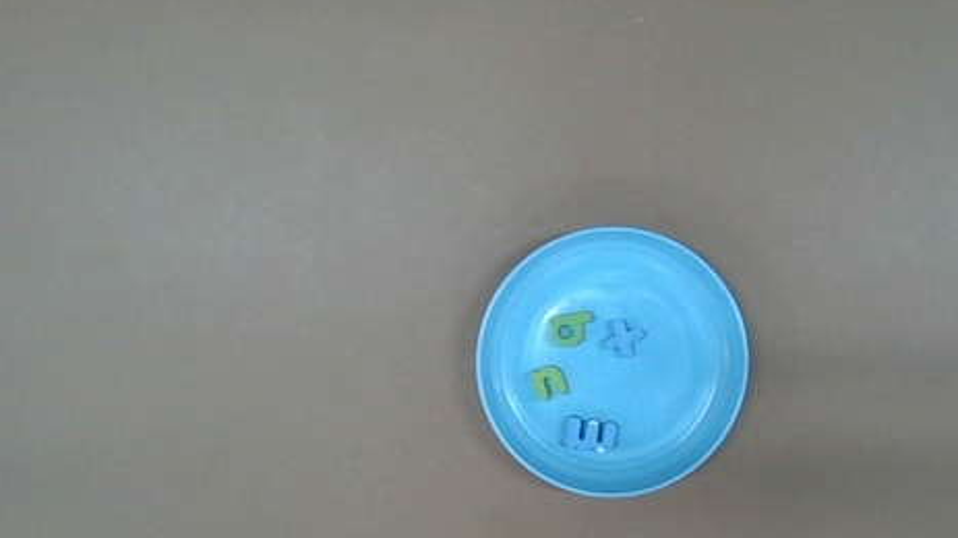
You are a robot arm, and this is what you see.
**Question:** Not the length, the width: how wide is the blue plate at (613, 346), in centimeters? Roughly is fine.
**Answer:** 20 centimeters

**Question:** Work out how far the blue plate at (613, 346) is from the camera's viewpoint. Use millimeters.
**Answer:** 607 millimeters

